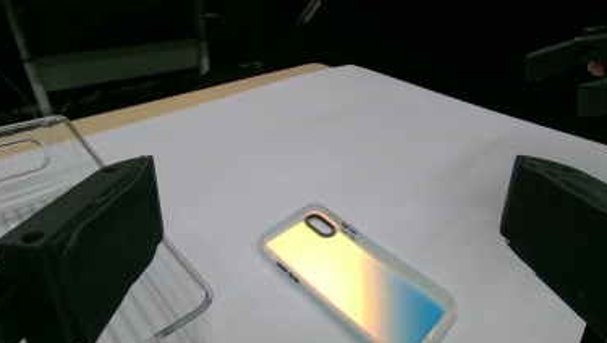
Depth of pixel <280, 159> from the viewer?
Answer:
about 41.3 cm
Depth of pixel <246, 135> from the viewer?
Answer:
about 45.7 cm
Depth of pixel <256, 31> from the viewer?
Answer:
about 219.3 cm
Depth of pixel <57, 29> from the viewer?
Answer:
about 165.1 cm
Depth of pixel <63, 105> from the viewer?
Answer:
about 184.3 cm
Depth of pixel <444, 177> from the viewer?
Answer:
about 40.3 cm
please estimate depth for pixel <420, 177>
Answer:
about 39.9 cm
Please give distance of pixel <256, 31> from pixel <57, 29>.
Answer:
about 104.1 cm
